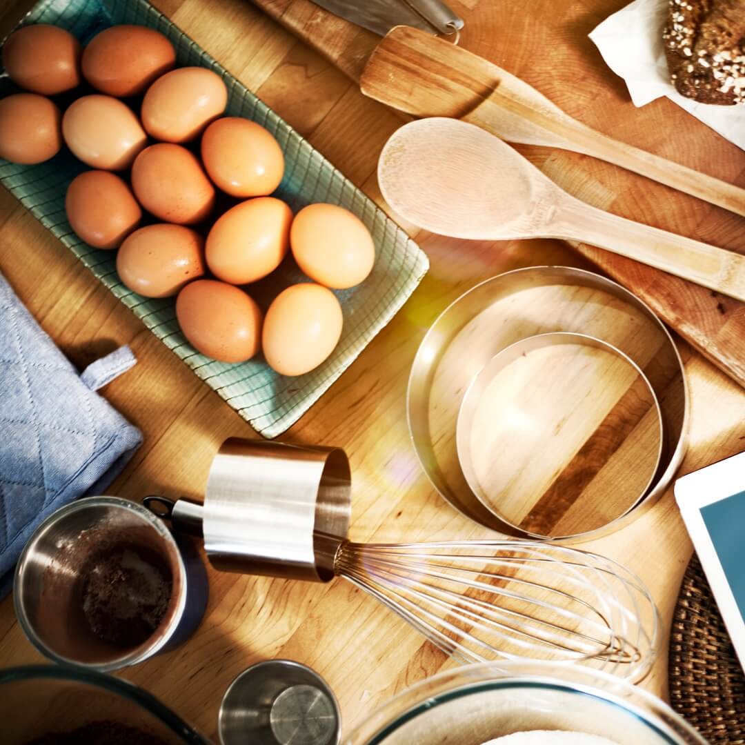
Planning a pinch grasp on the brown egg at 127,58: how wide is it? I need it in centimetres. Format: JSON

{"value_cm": 4.3}

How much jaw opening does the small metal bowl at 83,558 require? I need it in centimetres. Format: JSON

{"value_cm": 9.8}

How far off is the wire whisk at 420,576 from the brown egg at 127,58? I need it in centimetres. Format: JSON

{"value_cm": 35.8}

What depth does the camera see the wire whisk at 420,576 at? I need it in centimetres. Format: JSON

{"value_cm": 67.4}

